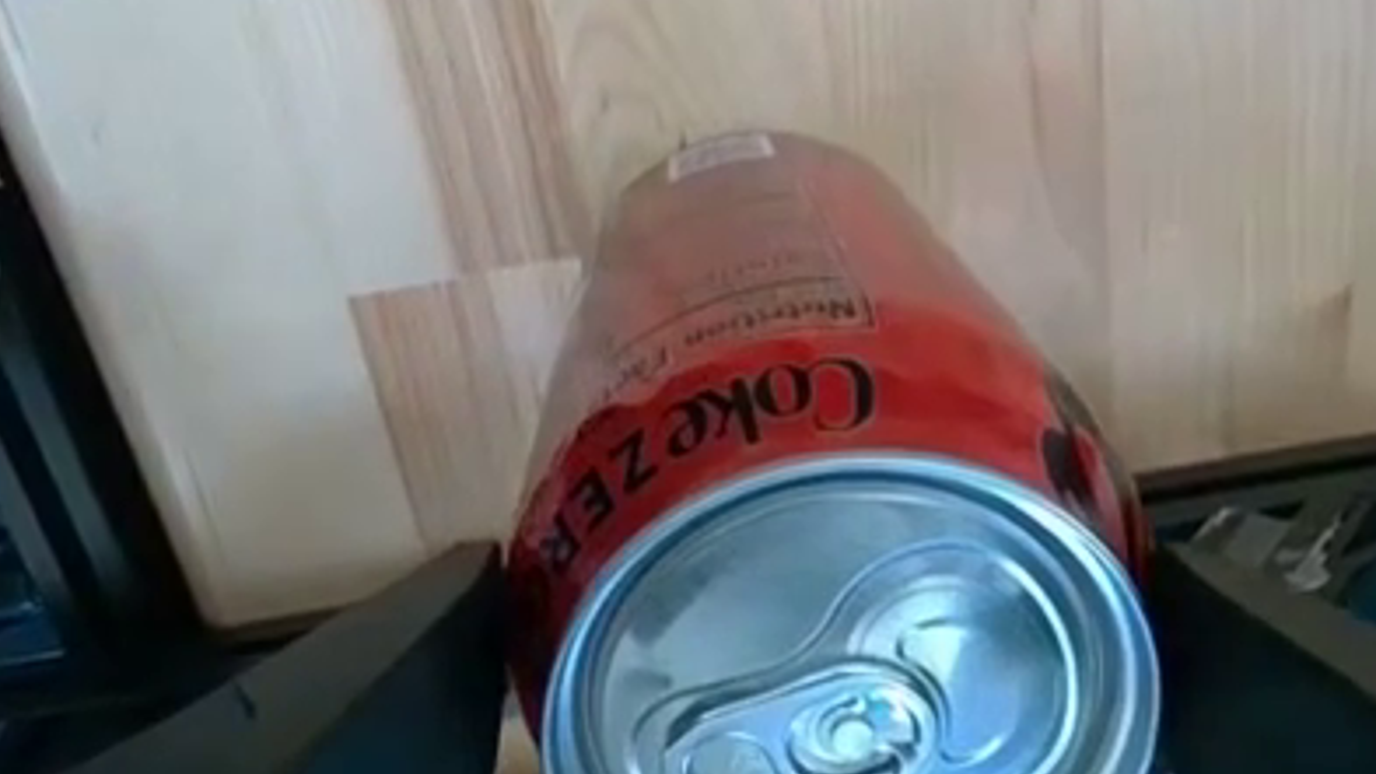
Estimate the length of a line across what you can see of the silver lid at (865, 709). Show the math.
Physical size ≈ 5.3 cm
Edges: (547, 709), (1157, 709)
Apparent size = 1157 - 547 = 610 px
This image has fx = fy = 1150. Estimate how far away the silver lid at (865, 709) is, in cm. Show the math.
Distance = focal length · physical size / apparent size = 1150 · 5.3 / 610 = 10.0 cm
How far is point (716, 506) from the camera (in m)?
0.092
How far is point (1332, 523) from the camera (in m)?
0.202
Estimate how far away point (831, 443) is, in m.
0.092
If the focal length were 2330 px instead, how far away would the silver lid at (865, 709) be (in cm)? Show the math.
Distance = focal length · physical size / apparent size = 2330 · 5.3 / 610 = 20.2 cm
